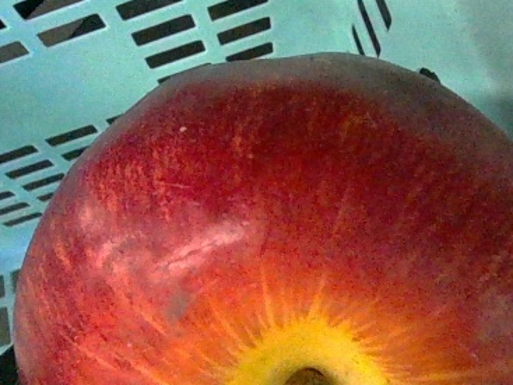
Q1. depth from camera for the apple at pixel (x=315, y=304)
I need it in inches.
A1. 2.4

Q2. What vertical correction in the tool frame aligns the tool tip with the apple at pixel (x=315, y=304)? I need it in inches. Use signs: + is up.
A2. 1.2

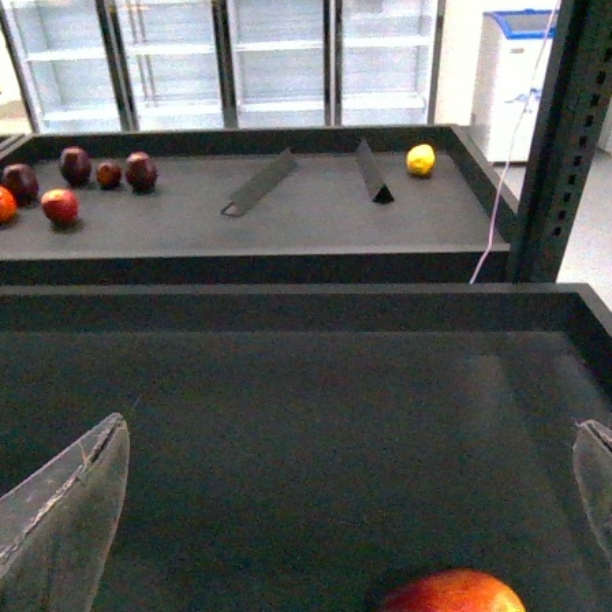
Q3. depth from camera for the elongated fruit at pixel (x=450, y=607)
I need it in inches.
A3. 16.5

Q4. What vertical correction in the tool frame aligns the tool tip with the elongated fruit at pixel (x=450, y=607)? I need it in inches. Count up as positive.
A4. -13.2

